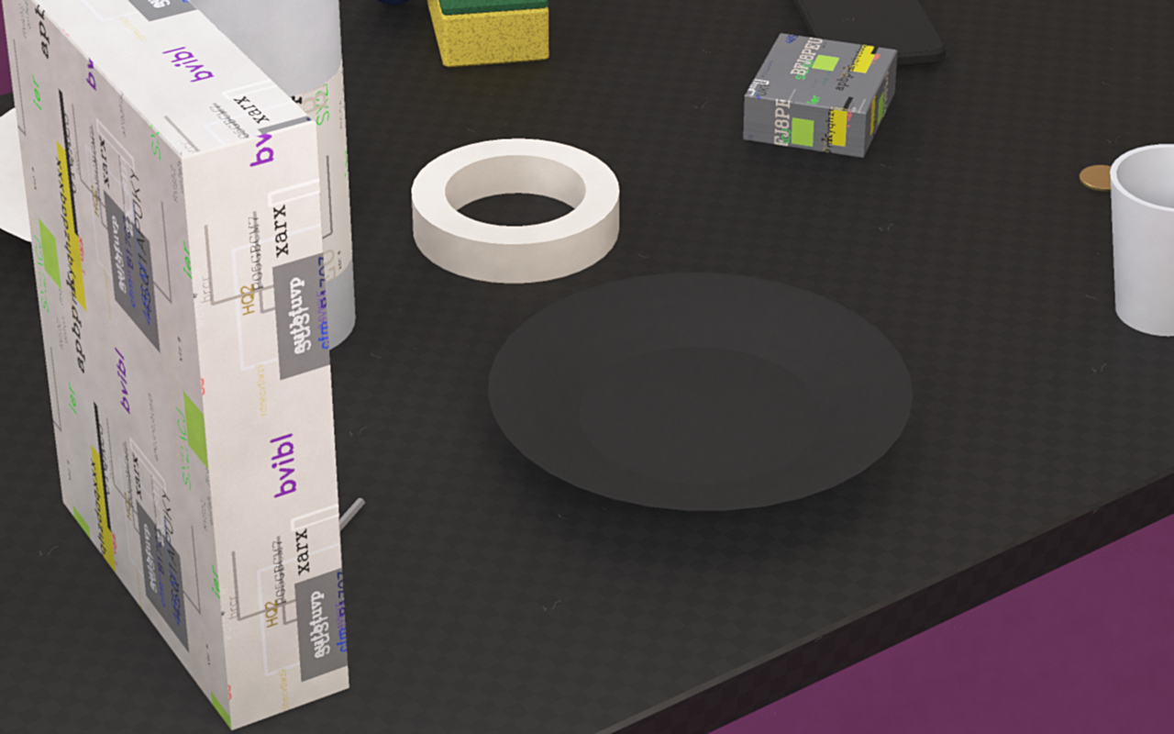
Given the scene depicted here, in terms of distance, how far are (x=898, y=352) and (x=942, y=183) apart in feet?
0.676

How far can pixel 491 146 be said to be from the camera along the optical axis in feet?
5.423

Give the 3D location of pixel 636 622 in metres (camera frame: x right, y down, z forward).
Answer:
(0.022, 0.114, 1.344)

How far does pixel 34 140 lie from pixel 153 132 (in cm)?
16.0

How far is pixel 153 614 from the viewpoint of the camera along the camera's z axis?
1338 millimetres

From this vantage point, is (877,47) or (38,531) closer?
(38,531)

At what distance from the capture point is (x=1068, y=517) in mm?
1411

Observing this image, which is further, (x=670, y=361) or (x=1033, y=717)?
(x=1033, y=717)

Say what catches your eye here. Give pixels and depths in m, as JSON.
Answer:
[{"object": "coin", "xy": [1097, 177], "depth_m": 1.667}, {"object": "box", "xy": [187, 336], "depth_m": 1.182}]

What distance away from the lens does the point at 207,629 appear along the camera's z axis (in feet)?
4.171

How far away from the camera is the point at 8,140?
1.677 meters

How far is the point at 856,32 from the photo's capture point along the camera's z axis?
5.900ft

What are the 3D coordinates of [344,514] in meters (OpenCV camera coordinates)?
(-0.113, 0.069, 1.406)

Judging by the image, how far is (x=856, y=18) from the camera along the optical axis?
1813 millimetres

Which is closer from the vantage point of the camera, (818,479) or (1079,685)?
(818,479)

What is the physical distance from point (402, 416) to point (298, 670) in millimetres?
223

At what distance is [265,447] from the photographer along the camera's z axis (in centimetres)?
121.6

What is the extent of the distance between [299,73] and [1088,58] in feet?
1.844
